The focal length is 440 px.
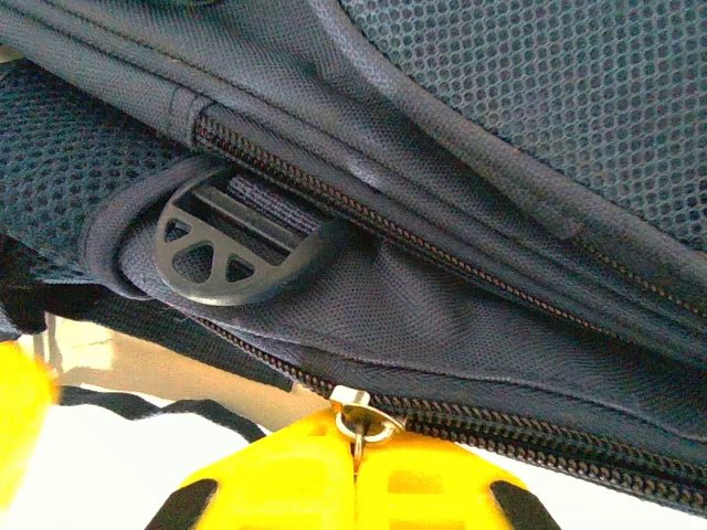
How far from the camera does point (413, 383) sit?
0.08 m

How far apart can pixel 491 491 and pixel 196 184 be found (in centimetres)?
7.9

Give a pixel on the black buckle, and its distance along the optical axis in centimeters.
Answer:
(227,248), 8.6 centimeters

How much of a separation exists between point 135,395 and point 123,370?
1.0 centimetres

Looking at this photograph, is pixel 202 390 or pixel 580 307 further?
pixel 202 390

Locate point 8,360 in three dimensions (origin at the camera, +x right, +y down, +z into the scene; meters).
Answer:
(-0.081, 0.022, 0.101)

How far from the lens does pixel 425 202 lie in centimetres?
8.4

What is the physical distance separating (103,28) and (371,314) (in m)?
0.08

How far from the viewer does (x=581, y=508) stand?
0.442ft

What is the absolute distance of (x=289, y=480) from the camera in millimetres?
65

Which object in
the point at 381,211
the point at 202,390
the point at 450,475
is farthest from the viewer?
the point at 202,390

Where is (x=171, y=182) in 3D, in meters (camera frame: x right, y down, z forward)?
(-0.040, -0.019, 0.095)

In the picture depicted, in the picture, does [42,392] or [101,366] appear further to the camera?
[101,366]

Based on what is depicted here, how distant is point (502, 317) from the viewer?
8.8 cm

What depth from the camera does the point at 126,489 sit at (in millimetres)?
159

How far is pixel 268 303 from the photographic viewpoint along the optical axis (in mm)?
84

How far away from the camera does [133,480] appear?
159mm
